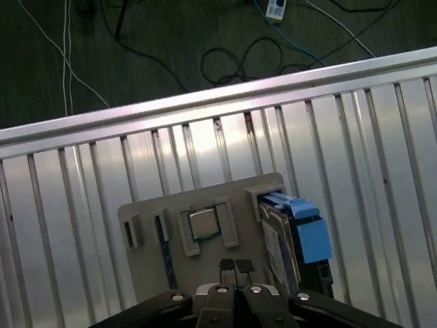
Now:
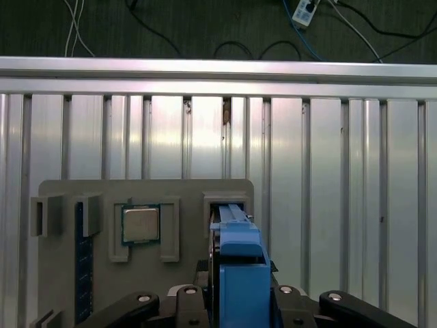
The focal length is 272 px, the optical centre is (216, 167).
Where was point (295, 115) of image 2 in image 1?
[302, 114]
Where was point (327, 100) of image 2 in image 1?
[324, 98]
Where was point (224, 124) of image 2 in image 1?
[249, 133]
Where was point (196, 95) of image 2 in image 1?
[223, 115]
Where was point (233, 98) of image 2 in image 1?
[252, 112]
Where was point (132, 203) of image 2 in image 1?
[194, 208]
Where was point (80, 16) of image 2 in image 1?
[70, 54]
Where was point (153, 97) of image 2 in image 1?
[190, 123]
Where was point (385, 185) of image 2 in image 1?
[382, 154]
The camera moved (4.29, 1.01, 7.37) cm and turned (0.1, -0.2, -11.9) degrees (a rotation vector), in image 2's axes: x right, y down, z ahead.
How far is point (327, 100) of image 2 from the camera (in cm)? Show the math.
In image 1: (324, 98)
Lens distortion: small
Without the rotation = (324, 98) rotated by (-0.1, 0.2, 11.9) degrees = (337, 122)
Disparity in y = 122 − 100 = 22 px
Pixels from centre = 122 − 167 = -45 px
Depth = (focal length × move down − pixels from centre × move ahead) ÷ disparity = (272 × 1.01 − (-45) × 7.37) ÷ 22 = (274.72 − (-331.65)) ÷ 22 = 606.37 ÷ 22 = 27.6 cm
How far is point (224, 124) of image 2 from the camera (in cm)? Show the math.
In image 1: (249, 133)
Lens distortion: small
Without the rotation = (249, 133) rotated by (-0.1, 0.2, 11.9) degrees = (256, 141)
Disparity in x = 256 − 224 = 32 px
Pixels from centre = 256 − 216 = 40 px
Depth = (focal length × move right − pixels from centre × move ahead) ÷ disparity = (272 × 4.29 − 40 × 7.37) ÷ 32 = (1166.88 − 294.8) ÷ 32 = 872.08 ÷ 32 = 27.3 cm
